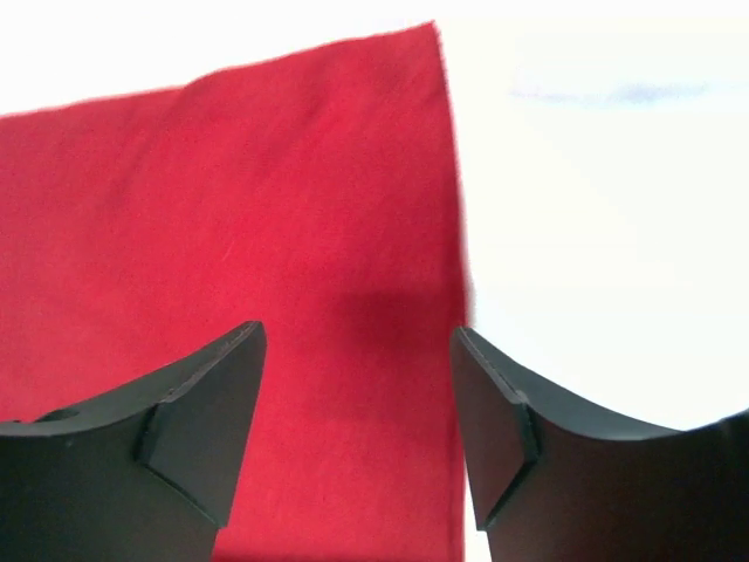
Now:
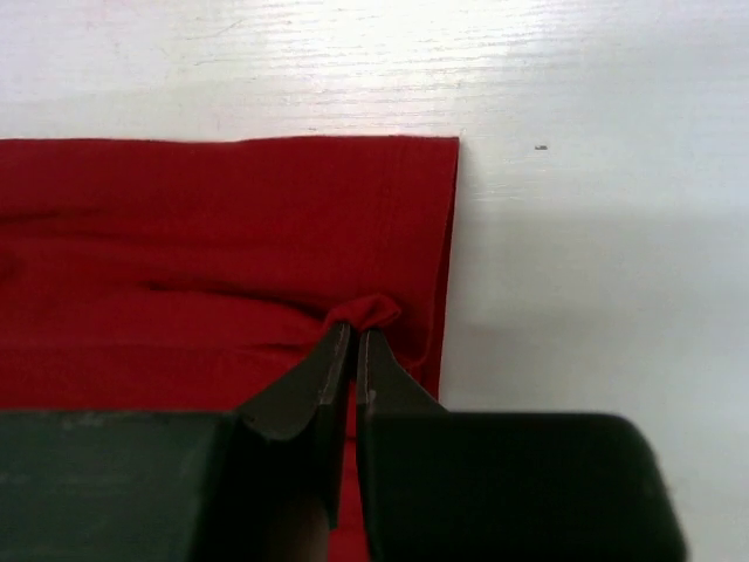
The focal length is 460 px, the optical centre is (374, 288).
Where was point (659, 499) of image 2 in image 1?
on the gripper
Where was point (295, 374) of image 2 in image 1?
on the gripper
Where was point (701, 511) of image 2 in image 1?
out of view
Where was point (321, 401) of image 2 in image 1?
on the gripper
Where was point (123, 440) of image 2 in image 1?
on the gripper
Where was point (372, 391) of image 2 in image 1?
on the gripper
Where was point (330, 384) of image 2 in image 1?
on the gripper
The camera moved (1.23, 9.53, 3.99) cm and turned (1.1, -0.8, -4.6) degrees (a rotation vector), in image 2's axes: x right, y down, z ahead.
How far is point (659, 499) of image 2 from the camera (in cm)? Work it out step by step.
Same point in image 1: it moves with the camera, so can't triangulate
Estimated depth: about 3.1 cm
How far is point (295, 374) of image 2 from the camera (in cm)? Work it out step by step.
Same point in image 1: it moves with the camera, so can't triangulate
Estimated depth: about 10.0 cm
